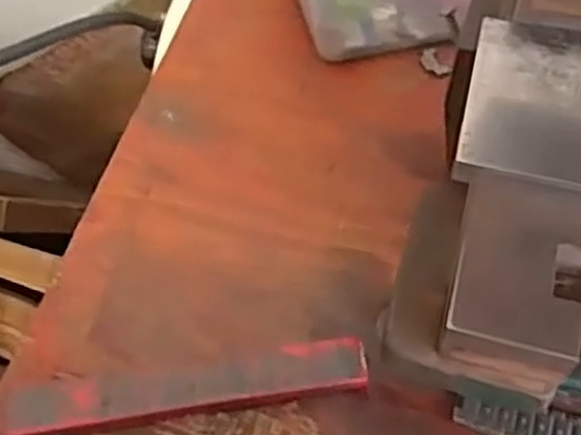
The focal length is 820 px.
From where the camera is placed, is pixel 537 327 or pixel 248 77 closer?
pixel 537 327

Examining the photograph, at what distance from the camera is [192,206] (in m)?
0.410

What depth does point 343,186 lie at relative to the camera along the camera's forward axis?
1.364 feet

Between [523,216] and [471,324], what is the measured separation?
0.139ft

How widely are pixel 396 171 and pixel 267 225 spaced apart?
0.071m

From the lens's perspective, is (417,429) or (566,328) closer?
(566,328)

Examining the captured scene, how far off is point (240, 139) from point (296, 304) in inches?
4.04

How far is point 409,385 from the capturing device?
0.356 meters

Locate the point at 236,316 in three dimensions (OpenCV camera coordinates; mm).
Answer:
(-25, 46, 376)

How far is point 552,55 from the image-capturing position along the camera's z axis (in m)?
0.306

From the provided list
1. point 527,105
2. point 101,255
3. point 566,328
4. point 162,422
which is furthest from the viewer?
point 101,255

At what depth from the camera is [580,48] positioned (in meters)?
0.307

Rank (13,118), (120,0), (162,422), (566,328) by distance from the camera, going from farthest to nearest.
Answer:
(13,118) → (120,0) → (162,422) → (566,328)

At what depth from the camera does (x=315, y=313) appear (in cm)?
37.8

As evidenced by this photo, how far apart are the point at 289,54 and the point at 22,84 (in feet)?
1.710

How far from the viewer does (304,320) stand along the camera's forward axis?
376 millimetres

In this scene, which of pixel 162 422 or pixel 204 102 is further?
pixel 204 102

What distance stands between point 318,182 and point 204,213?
0.196 feet

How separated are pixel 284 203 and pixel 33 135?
0.625 m

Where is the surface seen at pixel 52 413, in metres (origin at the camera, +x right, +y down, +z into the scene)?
(-0.100, 0.083, 0.341)

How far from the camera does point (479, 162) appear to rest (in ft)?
0.926

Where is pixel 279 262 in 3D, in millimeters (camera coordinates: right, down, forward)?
(-5, 21, 393)

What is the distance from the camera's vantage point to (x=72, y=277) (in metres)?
0.386
